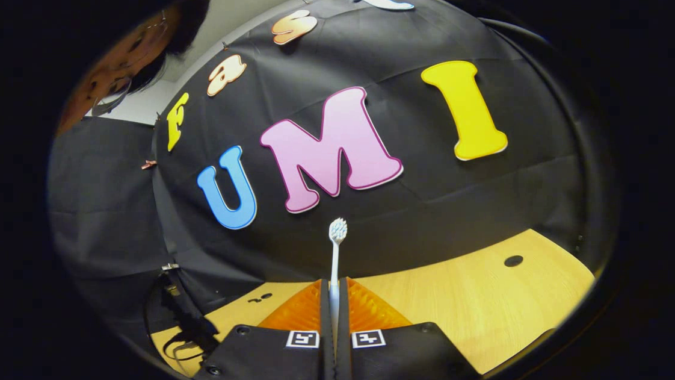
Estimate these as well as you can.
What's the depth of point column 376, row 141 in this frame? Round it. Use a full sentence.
Measured from the camera, point column 376, row 141 is 45 cm away.
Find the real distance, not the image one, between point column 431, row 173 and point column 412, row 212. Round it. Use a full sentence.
The distance from point column 431, row 173 to point column 412, row 212 is 12 cm.
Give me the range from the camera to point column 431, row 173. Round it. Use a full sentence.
Measured from the camera, point column 431, row 173 is 43 cm away.
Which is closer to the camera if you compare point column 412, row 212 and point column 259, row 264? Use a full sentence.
Of point column 259, row 264 and point column 412, row 212, the one nearer the lens is point column 412, row 212.
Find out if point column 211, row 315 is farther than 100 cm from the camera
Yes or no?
No.
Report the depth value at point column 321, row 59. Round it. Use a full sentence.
The depth of point column 321, row 59 is 47 cm.
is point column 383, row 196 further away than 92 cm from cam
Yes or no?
No.
